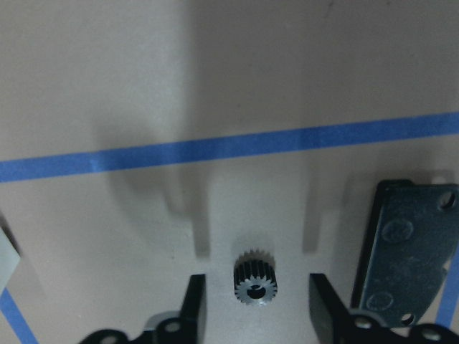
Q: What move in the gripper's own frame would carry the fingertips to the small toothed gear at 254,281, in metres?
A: Left 0.001 m / up 0.005 m / forward 0.002 m
